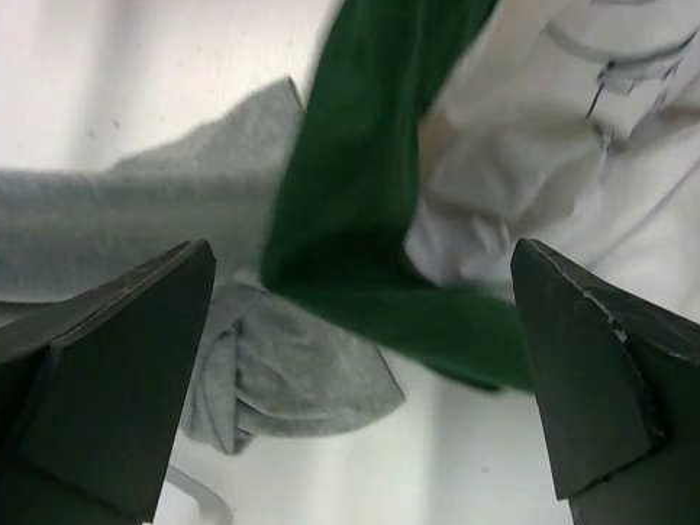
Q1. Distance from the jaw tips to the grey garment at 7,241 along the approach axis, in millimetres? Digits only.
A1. 19

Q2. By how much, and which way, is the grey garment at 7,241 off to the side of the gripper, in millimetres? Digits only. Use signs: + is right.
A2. -113

